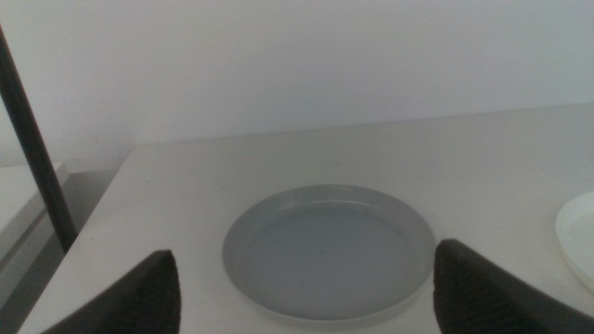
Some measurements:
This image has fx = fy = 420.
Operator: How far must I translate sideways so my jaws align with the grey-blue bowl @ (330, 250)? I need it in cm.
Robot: 3 centimetres to the right.
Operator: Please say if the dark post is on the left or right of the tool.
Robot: Left.
